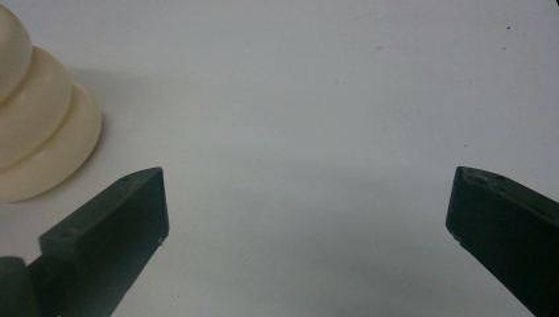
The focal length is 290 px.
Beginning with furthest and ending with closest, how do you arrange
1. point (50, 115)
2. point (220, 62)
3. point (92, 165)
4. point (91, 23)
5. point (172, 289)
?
point (91, 23) > point (220, 62) > point (92, 165) > point (50, 115) > point (172, 289)

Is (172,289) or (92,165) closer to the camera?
(172,289)

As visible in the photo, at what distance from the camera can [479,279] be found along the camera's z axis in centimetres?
13.8

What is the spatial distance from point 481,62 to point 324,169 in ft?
0.486

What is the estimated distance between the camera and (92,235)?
6.1 centimetres

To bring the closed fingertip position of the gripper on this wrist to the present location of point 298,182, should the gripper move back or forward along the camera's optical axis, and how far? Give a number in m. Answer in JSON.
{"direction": "forward", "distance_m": 0.067}

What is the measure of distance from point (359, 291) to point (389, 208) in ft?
0.160

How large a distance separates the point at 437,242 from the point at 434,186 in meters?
0.033

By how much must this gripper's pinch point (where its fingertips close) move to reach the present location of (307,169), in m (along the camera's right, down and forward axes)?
(0.009, 0.001, 0.071)

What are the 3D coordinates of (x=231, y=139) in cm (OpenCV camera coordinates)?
(-3.4, -1.3, 20.4)

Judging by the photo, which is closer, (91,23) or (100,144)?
(100,144)

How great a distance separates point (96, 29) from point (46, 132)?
190 mm

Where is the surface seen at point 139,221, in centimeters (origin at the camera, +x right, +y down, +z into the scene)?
(-3.8, 1.7, 7.7)

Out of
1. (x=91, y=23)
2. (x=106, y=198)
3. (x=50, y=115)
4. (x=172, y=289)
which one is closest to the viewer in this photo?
(x=106, y=198)

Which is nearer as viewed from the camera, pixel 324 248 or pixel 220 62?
pixel 324 248

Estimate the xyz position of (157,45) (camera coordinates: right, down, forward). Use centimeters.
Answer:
(-11.9, -11.0, 27.9)

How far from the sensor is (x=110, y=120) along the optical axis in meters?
0.232

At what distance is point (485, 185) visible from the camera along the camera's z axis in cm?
7.4

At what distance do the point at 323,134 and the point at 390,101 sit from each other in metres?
0.055

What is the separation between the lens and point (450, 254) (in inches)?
5.75

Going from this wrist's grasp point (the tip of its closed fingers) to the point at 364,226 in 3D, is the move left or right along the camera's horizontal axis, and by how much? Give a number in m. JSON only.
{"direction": "right", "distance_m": 0.039}

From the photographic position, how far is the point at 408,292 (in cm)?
13.9

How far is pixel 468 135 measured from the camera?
0.181 m

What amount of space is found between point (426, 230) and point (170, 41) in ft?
0.889

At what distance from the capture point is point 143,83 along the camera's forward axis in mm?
251

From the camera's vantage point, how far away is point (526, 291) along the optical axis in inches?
2.56

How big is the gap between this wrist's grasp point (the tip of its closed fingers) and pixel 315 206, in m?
0.062
